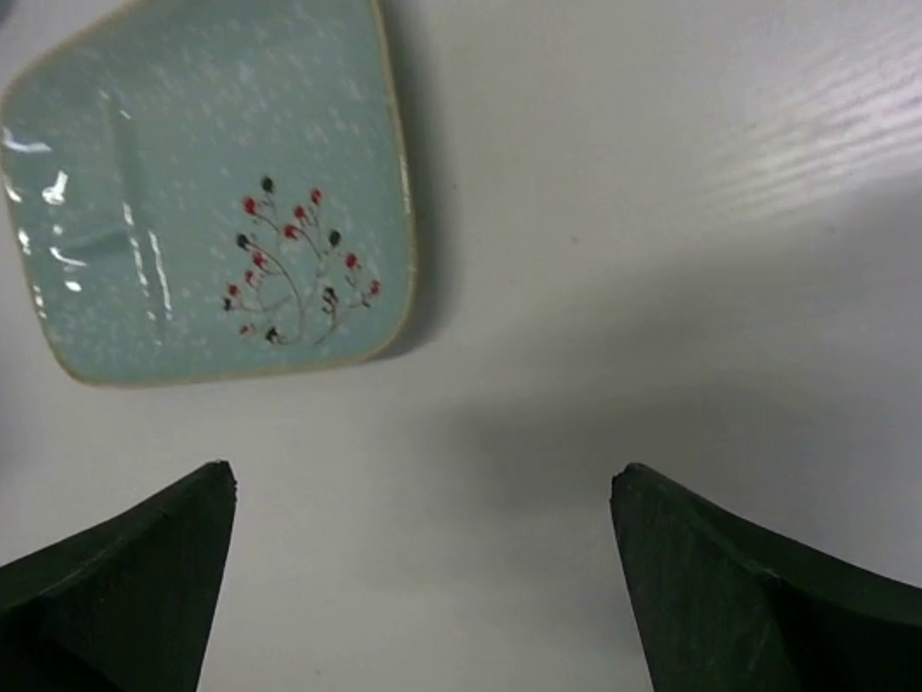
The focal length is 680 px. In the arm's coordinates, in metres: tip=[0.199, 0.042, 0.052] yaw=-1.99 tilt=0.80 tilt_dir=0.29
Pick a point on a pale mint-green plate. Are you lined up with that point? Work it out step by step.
Pale mint-green plate: pixel (205, 170)
Spot straight below the gripper: (559, 393)
Offset right in the image ~ -0.152 m
Offset up in the image ~ 0.067 m
Image right, in the arm's axes = (cos(yaw), sin(yaw)) = (cos(-1.99), sin(-1.99)) = (-0.407, -0.913)
Image up, in the arm's axes = (-sin(yaw), cos(yaw)) = (0.913, -0.407)
Move = offset right * image right + offset up * image up = -0.152 * (-0.407, -0.913) + 0.067 * (0.913, -0.407) = (0.123, 0.112) m
New position = tip + move = (0.199, 0.042) + (0.123, 0.112) = (0.322, 0.154) m
Length of the move = sqrt(0.123**2 + 0.112**2) = 0.166 m
Lined up (within 0.02 m)? 0.166 >= 0.02, so no
